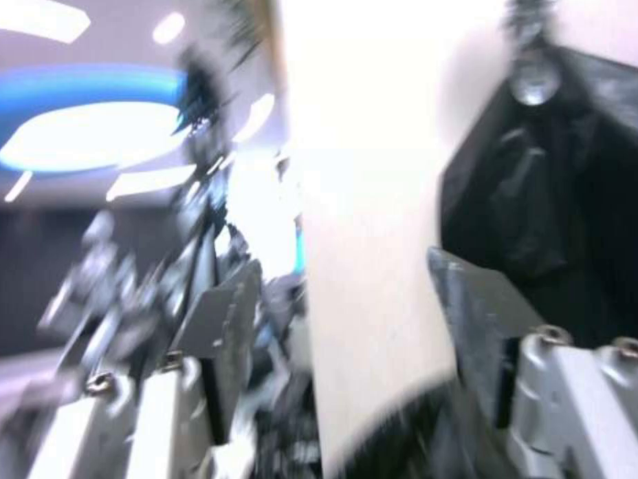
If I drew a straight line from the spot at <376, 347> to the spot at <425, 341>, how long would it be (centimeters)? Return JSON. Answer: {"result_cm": 12.0}
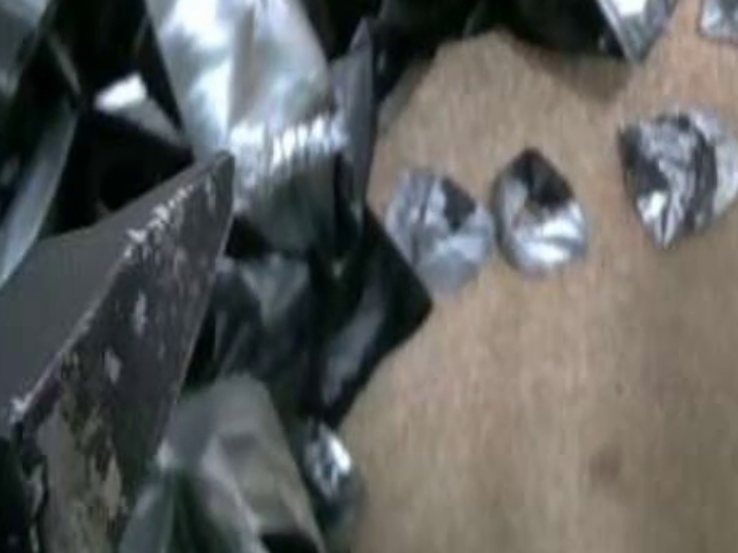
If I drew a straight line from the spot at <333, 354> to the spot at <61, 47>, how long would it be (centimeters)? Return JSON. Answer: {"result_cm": 17.3}
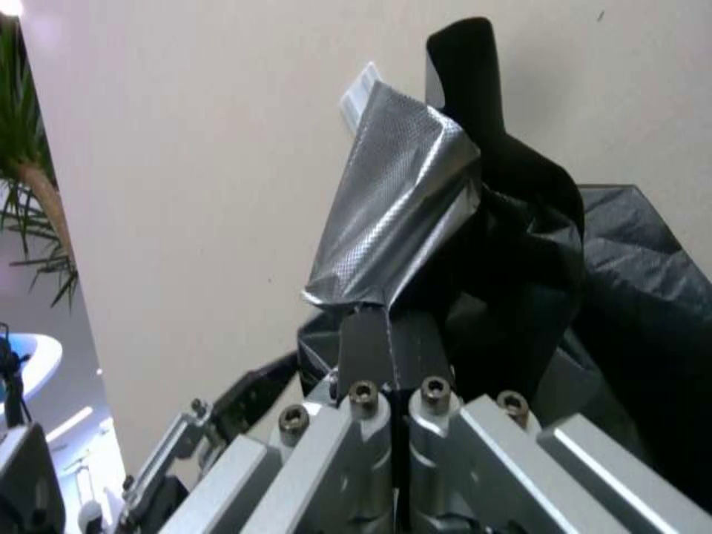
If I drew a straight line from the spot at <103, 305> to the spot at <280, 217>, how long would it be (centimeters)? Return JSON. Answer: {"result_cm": 42.9}
